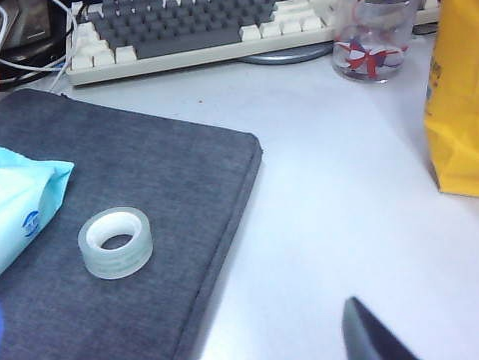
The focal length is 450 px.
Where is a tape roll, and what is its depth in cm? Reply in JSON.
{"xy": [110, 264], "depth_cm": 28.3}
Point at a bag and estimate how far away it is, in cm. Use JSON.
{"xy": [474, 120], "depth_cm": 31.9}
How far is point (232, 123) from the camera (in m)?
0.445
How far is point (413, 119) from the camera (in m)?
0.428
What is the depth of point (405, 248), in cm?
31.9
